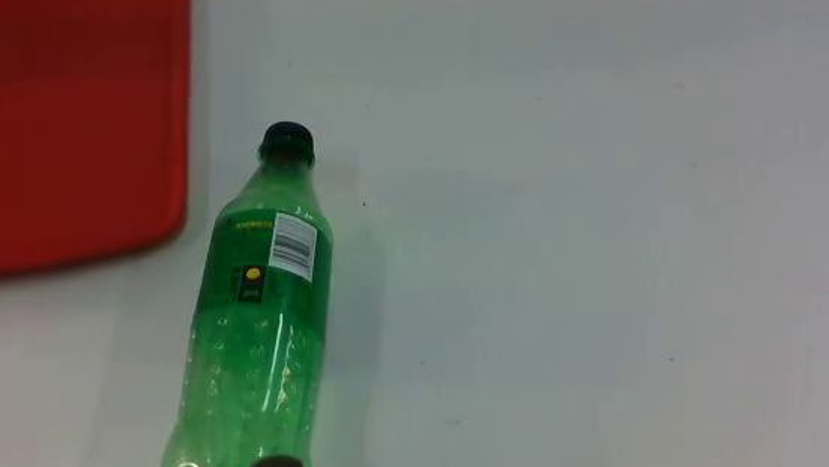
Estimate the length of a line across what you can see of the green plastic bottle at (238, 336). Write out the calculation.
True span ≈ 6.2 cm
Endpoints: (191, 326), (323, 355)
Span in pixels = √((323 − 191)² + (355 − 326)²) = 135 px
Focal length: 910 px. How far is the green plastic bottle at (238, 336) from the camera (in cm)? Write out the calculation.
Depth = focal length × true span / span in pixels = 910 × 6.2 / 135 = 41.8 cm
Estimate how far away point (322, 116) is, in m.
0.58
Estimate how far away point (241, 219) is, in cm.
44.4
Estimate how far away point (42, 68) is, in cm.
60.1
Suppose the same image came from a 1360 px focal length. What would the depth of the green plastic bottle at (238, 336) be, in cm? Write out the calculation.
Depth = focal length × true span / span in pixels = 1360 × 6.2 / 135 = 62.5 cm
